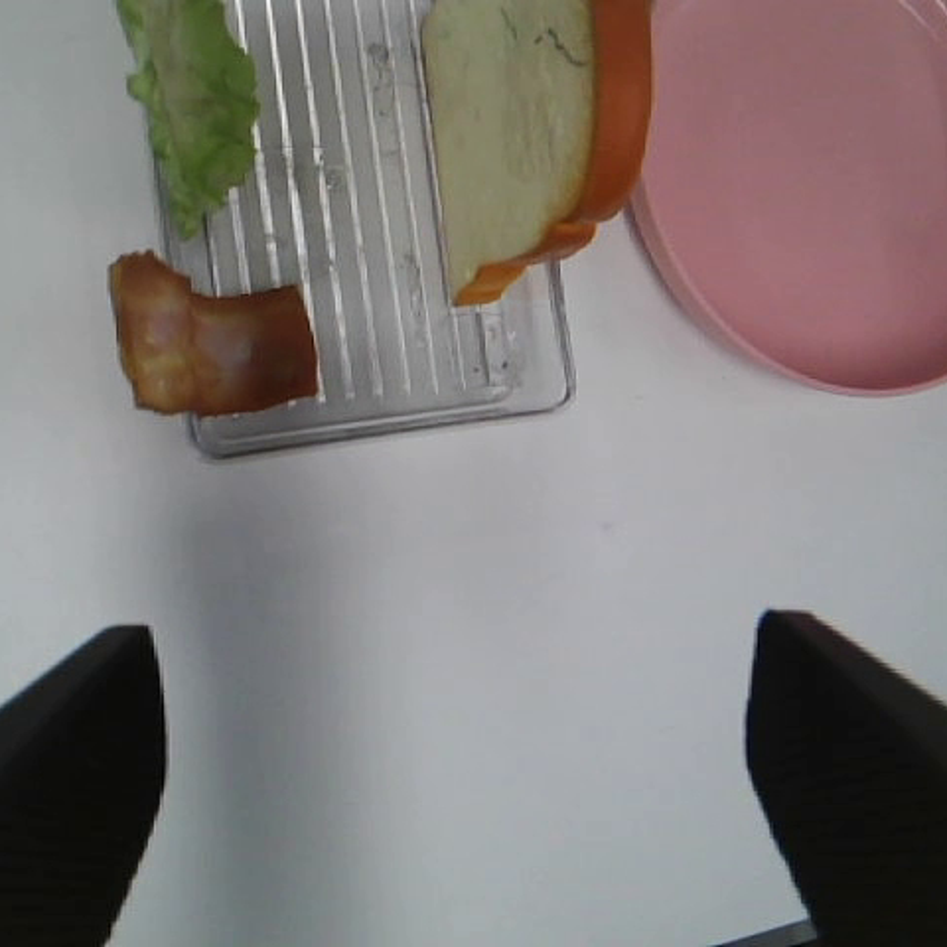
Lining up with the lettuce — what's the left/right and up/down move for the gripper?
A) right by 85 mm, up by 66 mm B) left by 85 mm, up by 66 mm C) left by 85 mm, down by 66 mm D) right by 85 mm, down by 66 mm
B)
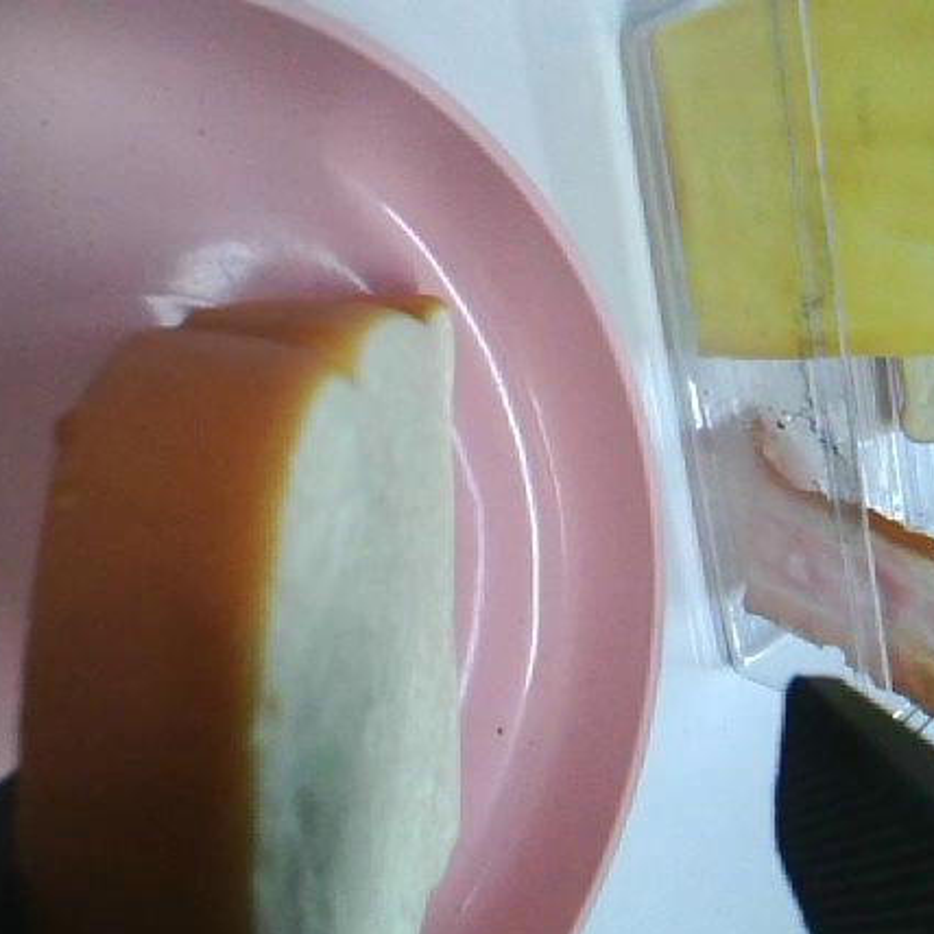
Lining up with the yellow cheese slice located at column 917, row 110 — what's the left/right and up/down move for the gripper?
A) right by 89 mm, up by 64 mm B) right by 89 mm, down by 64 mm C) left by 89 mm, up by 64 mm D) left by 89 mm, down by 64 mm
A)
